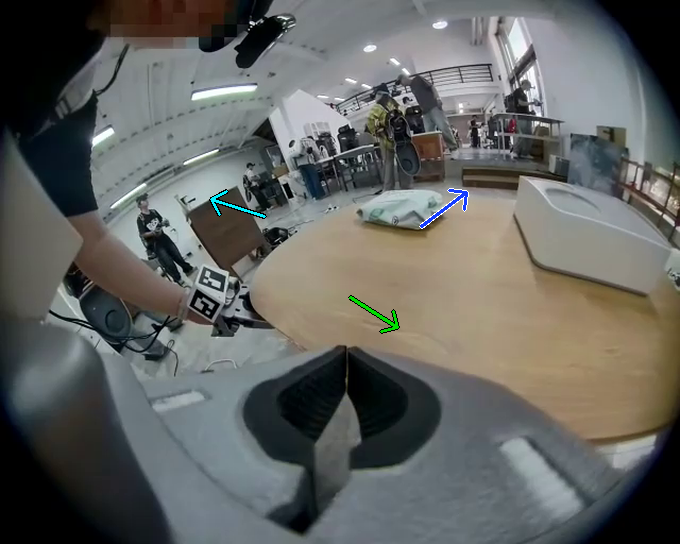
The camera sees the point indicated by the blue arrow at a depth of 160.0 centimetres.
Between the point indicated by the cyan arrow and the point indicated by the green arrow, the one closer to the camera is the point indicated by the green arrow.
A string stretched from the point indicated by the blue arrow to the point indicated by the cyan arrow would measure 265.6 centimetres.
